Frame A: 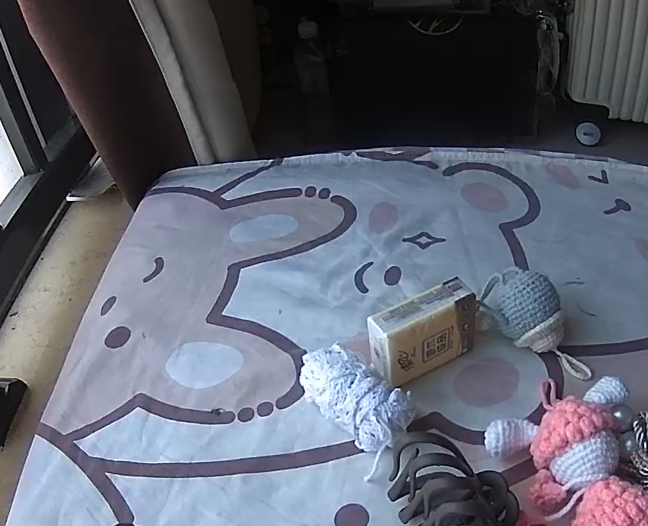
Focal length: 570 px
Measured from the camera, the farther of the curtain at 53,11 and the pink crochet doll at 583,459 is the curtain.
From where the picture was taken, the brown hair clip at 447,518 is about 27.1 cm away.
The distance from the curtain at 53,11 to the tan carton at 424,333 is 44.0 cm.
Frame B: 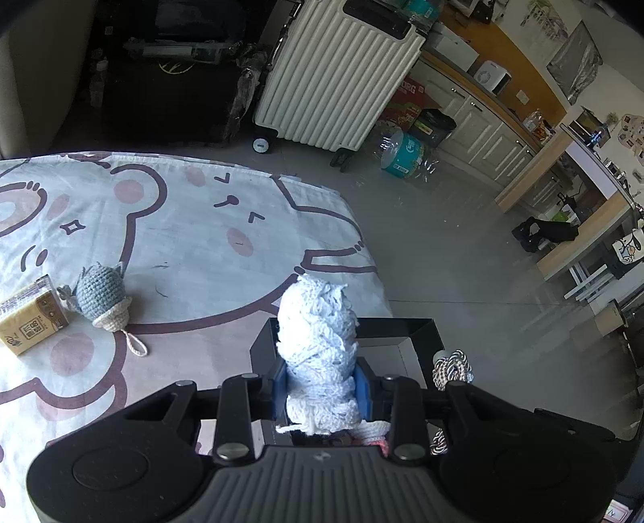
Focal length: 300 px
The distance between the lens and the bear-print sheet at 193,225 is 34.7 cm.
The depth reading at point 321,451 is 6.2 cm.
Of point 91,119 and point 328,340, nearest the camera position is point 328,340.
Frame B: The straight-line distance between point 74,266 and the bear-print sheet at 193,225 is 15.9 cm.
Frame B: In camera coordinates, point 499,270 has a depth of 109.8 cm.
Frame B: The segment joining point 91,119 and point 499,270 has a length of 149.3 cm.
